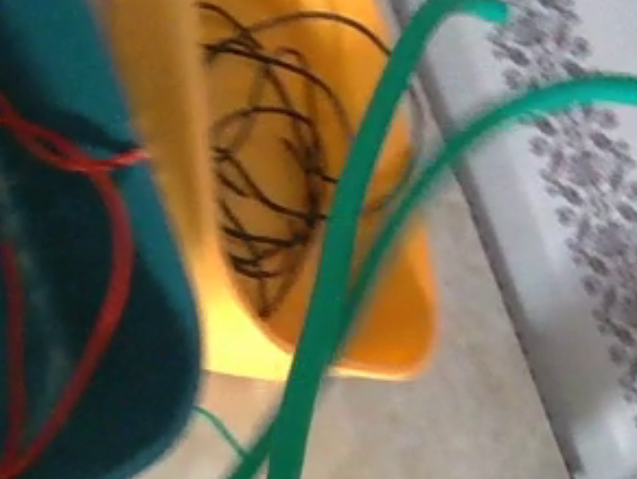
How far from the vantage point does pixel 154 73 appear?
1.175ft

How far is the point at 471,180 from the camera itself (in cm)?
74.6

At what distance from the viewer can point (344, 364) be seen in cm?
36.1

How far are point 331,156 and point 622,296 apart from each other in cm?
32.2

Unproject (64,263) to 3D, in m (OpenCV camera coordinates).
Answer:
(-0.094, 0.009, 0.313)

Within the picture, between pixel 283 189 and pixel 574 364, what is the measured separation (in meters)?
0.366

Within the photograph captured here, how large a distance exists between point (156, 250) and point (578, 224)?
0.488 meters

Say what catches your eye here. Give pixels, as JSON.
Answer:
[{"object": "black cable", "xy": [270, 180]}]

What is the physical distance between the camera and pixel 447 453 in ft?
1.738

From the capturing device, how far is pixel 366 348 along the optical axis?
1.314 feet

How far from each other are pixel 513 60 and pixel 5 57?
0.489m

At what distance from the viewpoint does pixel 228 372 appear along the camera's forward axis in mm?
395

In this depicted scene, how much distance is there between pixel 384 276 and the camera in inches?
17.48

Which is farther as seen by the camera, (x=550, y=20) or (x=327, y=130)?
(x=550, y=20)

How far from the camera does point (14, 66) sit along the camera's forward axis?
312mm

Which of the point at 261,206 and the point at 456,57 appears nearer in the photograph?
the point at 261,206

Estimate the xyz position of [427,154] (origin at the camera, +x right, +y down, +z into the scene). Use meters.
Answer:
(0.081, -0.063, 0.654)

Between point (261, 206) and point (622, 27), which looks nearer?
point (261, 206)
